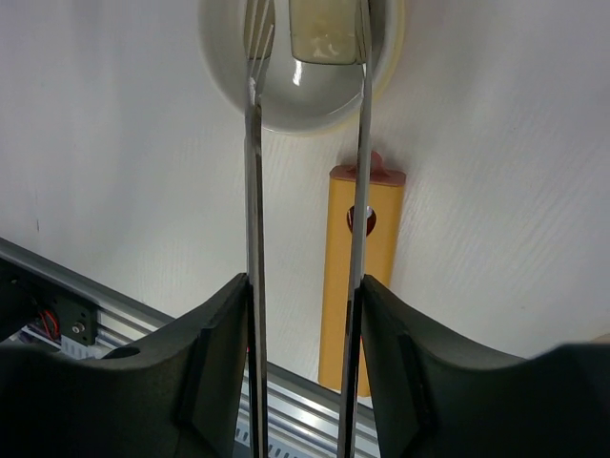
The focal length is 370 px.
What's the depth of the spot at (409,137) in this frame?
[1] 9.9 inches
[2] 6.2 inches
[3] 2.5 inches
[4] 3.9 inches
1

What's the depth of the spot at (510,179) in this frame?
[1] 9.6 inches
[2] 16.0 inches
1

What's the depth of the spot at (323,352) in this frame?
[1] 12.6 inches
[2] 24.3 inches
1

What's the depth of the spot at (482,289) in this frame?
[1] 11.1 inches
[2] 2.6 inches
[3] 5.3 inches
1

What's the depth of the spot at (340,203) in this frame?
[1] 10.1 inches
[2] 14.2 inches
1

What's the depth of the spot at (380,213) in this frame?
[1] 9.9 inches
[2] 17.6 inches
1

